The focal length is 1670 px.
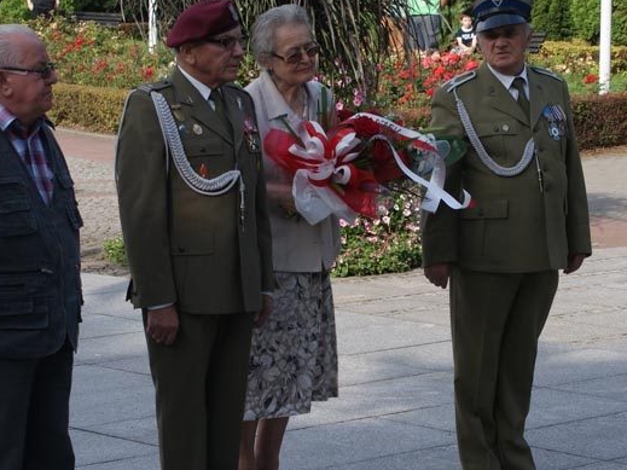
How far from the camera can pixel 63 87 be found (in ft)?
68.6

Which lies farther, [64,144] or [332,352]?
[64,144]

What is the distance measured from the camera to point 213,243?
5239 millimetres

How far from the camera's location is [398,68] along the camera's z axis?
11.5 metres

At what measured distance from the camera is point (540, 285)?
6092 mm

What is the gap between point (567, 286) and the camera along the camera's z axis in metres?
10.7

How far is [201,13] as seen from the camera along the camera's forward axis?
526 cm

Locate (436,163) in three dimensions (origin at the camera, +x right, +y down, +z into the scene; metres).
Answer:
(0.43, -0.25, 5.81)

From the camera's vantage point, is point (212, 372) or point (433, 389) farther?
point (433, 389)

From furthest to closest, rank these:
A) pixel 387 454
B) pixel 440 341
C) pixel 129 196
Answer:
pixel 440 341, pixel 387 454, pixel 129 196

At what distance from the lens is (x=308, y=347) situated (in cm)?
584

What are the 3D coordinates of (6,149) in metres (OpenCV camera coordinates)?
(-0.87, -0.24, 4.80)

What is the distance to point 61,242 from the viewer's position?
4.92 meters

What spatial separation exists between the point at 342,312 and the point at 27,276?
16.9ft

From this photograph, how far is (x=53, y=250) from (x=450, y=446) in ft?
8.22

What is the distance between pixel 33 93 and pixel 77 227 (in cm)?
52

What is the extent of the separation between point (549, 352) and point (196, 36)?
3987 millimetres

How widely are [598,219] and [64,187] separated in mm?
9224

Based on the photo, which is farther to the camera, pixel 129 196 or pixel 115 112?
pixel 115 112

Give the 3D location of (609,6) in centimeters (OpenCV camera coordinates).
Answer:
(349, -269, 1961)

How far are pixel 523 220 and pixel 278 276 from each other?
913 millimetres

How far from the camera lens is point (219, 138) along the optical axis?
528 centimetres

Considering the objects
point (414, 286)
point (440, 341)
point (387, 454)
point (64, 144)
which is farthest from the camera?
point (64, 144)
